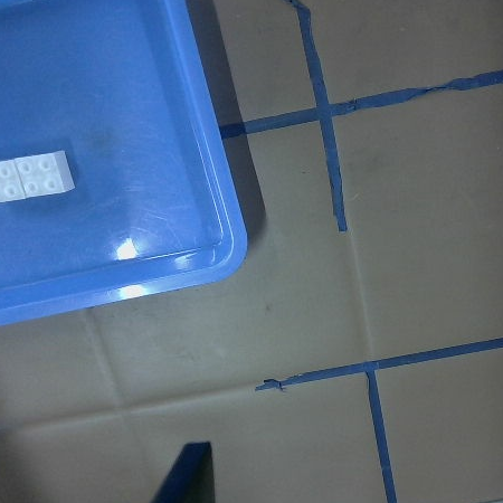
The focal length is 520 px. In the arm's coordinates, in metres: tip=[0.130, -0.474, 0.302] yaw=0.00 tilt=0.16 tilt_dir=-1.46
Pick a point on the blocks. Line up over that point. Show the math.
Blocks: pixel (24, 178)
Spot straight below the gripper: (336, 236)
Gap right in the image ≈ -0.250 m
Gap up in the image ≈ 0.060 m
Image right, in the arm's axes = (cos(yaw), sin(yaw)) = (cos(0.00), sin(0.00)) = (1.000, 0.000)
Image up, in the arm's axes = (-sin(yaw), cos(yaw)) = (0.000, 1.000)
Move = gap right × image right + gap up × image up = -0.250 × (1.000, 0.000) + 0.060 × (0.000, 1.000) = (-0.250, 0.060) m
Target = tip + move = (0.130, -0.474) + (-0.250, 0.060) = (-0.120, -0.414) m
Distance to move = √((-0.250)² + 0.060²) = 0.257 m
Lined up before moving (within 0.02 m)? 0.257 ≥ 0.02, so no
